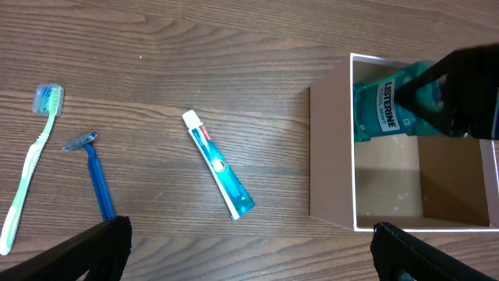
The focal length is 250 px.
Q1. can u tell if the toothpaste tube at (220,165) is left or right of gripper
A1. left

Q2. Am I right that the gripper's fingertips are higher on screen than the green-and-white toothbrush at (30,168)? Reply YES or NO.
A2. NO

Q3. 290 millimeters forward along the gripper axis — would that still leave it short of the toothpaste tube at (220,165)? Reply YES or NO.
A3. NO

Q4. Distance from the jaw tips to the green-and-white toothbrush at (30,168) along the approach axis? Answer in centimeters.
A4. approximately 16.3 centimeters

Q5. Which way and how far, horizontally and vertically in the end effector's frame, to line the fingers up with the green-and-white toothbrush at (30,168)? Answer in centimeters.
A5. left: 24.2 centimeters and down: 7.7 centimeters

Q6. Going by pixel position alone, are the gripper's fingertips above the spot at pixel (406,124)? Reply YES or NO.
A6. NO

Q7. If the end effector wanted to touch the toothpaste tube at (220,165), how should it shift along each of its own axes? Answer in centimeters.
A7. left: 3.6 centimeters, down: 8.8 centimeters and forward: 19.2 centimeters

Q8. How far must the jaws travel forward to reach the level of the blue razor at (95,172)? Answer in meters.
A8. approximately 0.170 meters

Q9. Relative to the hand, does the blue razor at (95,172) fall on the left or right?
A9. left

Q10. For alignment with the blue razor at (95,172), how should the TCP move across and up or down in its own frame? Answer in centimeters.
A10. left: 17.6 centimeters and down: 8.5 centimeters

